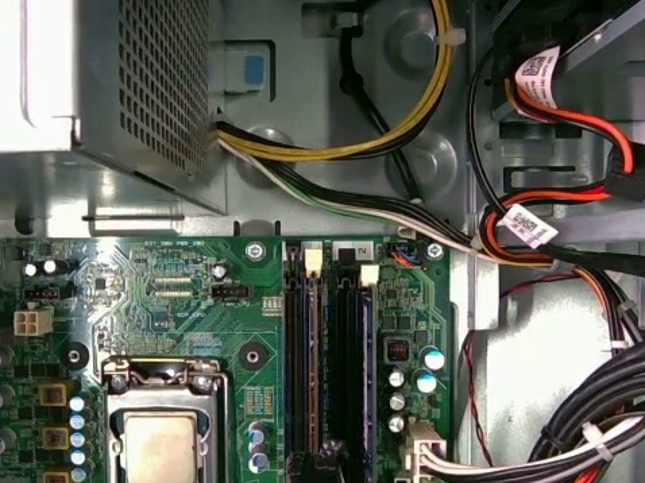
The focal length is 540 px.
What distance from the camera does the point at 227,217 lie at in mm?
227

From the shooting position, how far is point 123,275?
21.6 cm

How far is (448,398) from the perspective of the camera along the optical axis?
8.56 inches

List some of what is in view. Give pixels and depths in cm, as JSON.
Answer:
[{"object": "thin dark circuit board stick", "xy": [321, 355], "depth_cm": 21.3}, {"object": "grey metal power supply box", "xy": [54, 45], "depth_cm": 7.6}, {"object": "square silver processor", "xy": [158, 451], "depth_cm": 20.8}]

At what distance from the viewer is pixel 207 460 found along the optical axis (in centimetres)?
21.0

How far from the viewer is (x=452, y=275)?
0.229 metres

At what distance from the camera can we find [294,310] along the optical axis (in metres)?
0.214

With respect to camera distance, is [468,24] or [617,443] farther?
[468,24]

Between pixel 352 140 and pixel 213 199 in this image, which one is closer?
pixel 213 199

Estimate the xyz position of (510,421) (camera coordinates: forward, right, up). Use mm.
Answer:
(234, 81, -78)

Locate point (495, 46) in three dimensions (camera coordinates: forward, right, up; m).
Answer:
(0.220, 0.068, 0.077)

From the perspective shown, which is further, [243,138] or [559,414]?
[243,138]

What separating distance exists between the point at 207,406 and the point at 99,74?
0.156 metres

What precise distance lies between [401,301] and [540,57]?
0.101m

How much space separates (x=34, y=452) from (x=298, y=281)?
0.134 m

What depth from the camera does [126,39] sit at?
0.330 feet

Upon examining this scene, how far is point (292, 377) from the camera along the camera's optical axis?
0.213m

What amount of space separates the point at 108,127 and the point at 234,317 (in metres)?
0.136
